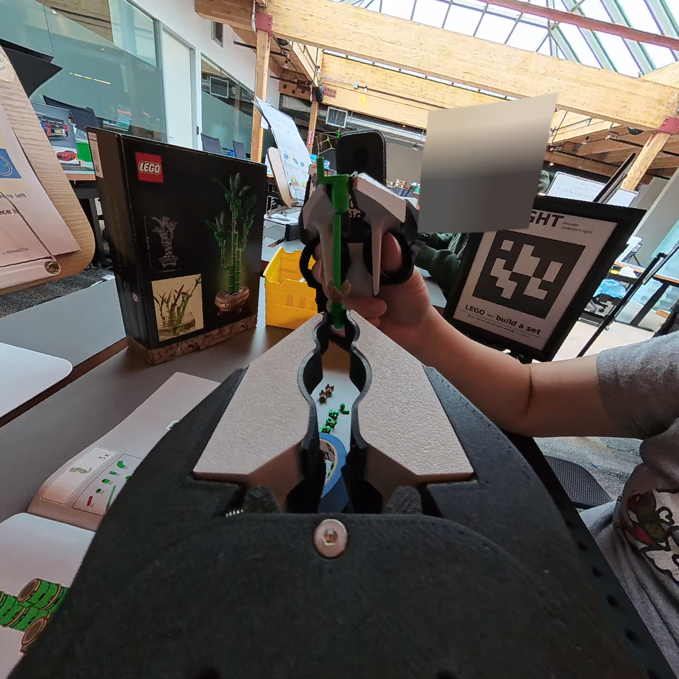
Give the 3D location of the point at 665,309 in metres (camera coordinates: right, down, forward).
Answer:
(4.556, -0.418, 3.982)

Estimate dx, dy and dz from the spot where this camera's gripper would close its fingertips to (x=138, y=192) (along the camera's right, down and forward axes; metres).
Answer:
(-0.203, -0.135, 0.137)

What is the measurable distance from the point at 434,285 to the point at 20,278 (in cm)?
95.5

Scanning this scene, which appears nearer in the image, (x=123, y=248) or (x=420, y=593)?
(x=420, y=593)

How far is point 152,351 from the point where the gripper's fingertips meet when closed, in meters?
0.332

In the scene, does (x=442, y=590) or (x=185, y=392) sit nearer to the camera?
(x=442, y=590)

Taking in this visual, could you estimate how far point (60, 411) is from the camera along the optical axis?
0.298 metres

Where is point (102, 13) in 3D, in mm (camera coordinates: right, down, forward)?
(-3050, -4198, 3670)

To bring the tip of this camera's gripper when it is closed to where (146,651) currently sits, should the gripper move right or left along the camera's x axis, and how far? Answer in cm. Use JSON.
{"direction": "left", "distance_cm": 2.6}

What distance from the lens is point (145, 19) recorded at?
420.1 cm

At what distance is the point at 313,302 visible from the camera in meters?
0.516

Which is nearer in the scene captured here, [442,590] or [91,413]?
[442,590]

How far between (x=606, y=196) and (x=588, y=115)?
20.579 feet

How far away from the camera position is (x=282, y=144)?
1245 mm

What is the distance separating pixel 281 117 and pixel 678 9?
7018 mm

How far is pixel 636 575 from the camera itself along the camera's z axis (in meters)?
0.287

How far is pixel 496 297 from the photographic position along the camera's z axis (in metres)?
0.633

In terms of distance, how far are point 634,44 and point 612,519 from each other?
812.1 cm

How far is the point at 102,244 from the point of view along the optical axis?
2079mm

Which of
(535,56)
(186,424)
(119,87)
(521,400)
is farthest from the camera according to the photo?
(535,56)

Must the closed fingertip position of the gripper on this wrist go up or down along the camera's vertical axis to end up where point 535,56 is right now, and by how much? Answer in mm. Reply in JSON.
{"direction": "up", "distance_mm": 4454}

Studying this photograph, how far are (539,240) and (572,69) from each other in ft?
21.409

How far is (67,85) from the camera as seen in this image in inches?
137.35

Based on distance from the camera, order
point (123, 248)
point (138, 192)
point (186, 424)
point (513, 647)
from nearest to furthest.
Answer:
point (513, 647)
point (186, 424)
point (138, 192)
point (123, 248)

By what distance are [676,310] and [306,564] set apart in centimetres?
214.7

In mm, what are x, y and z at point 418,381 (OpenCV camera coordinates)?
(25, 13, 90)

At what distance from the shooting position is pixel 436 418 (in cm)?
7.7
